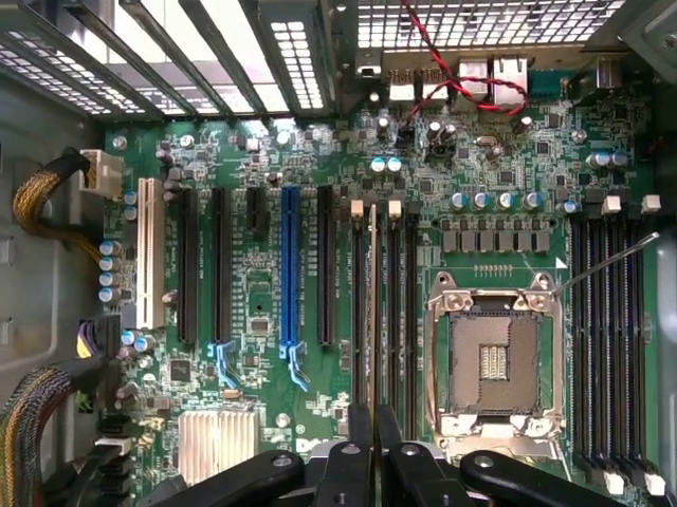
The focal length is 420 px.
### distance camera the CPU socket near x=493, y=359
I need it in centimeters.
23.7 centimeters

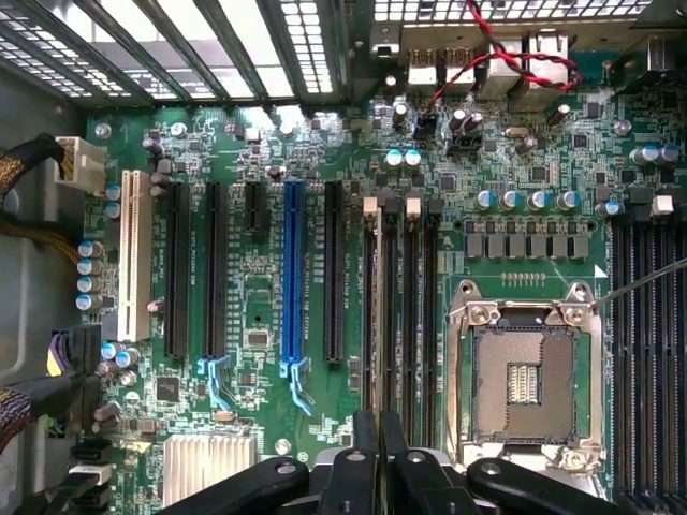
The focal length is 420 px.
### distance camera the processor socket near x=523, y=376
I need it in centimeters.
21.1 centimeters

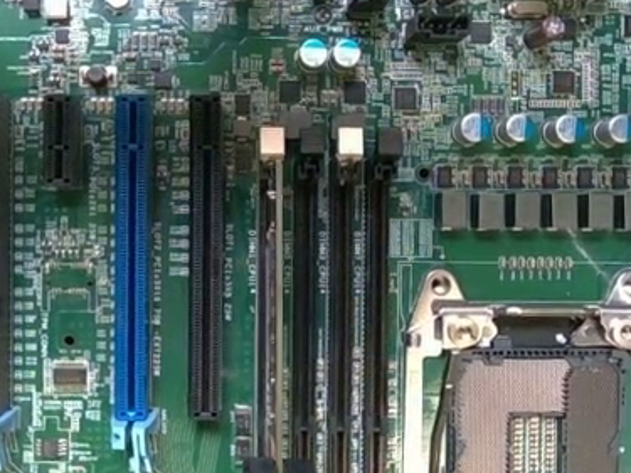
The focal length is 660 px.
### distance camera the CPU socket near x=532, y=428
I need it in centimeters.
20.2 centimeters

